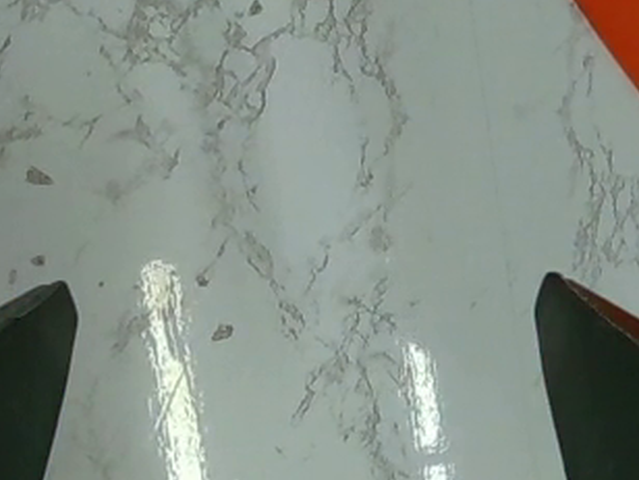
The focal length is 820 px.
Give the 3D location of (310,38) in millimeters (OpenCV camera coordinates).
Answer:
(-5, -97, 389)

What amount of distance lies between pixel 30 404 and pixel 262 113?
0.870 ft

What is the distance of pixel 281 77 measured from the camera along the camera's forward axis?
381 millimetres

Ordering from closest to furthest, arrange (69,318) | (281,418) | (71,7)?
(69,318), (71,7), (281,418)

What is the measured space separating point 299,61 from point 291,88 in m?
0.014

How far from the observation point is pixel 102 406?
0.340 m

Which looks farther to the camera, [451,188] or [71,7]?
[451,188]

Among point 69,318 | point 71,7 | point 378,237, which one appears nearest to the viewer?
point 69,318

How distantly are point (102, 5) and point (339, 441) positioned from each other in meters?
0.227

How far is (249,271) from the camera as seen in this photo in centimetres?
37.3

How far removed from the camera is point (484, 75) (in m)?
0.441

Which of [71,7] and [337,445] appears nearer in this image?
[71,7]

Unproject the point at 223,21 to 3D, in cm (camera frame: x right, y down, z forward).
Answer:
(-4.4, -10.0, 36.8)

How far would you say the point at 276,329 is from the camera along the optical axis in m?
0.379

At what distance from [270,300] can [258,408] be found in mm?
49

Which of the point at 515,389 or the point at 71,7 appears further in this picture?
the point at 515,389

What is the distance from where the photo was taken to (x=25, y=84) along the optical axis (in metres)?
0.325

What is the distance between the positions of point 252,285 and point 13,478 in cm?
25.4

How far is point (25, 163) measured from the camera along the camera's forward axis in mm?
325

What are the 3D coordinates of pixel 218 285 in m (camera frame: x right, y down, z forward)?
(-0.045, 0.020, 0.365)

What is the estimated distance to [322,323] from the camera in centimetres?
39.0

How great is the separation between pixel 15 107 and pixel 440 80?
215 mm

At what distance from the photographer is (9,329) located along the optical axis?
0.117 meters
